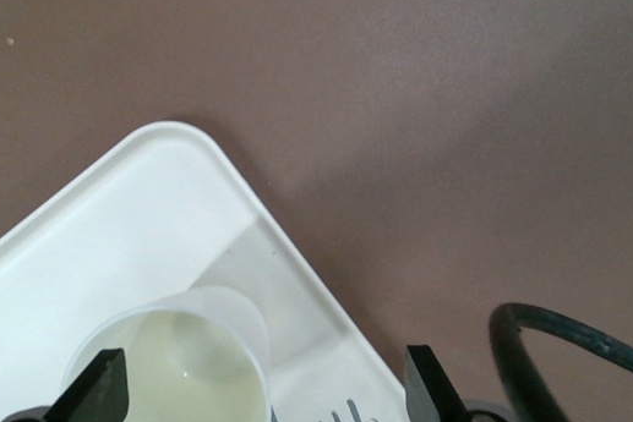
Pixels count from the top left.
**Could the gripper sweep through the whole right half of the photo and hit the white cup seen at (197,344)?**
No.

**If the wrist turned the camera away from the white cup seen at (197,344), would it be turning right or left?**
Right.

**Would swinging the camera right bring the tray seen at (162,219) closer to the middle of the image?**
No.

